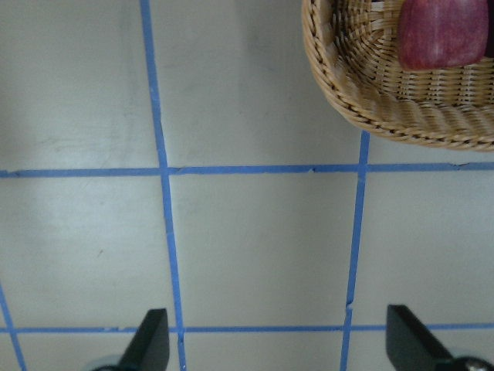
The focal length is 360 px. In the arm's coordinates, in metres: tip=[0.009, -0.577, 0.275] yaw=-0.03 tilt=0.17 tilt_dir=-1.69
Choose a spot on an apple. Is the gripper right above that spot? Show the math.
Apple: at (443, 34)
Going straight down, the gripper lands at: (262, 170)
Error right in the image ~ 0.165 m
Error up in the image ~ 0.138 m
Image right, in the arm's axes = (cos(yaw), sin(yaw)) = (cos(-0.03), sin(-0.03)) = (1.000, -0.030)
Image up, in the arm's axes = (-sin(yaw), cos(yaw)) = (0.030, 1.000)
Move = error right * image right + error up * image up = 0.165 * (1.000, -0.030) + 0.138 * (0.030, 1.000) = (0.169, 0.133) m
Target = tip + move = (0.009, -0.577) + (0.169, 0.133) = (0.178, -0.444) m
Distance to move = sqrt(0.169**2 + 0.133**2) = 0.215 m
Lined up (within 0.02 m)? 0.215 >= 0.02, so no
